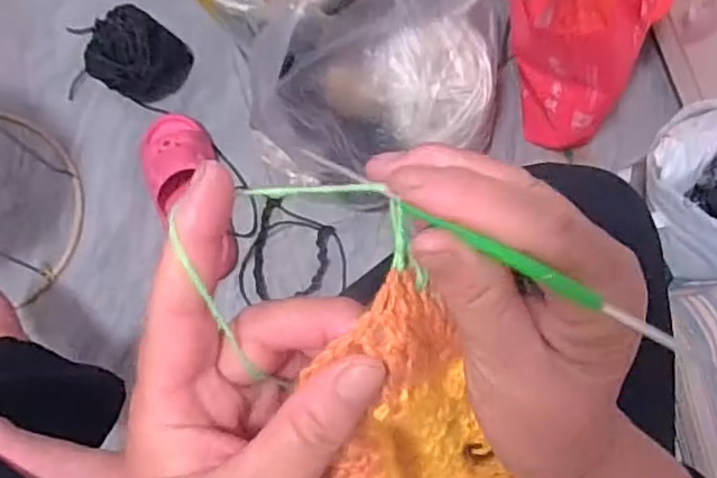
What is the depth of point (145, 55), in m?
1.022
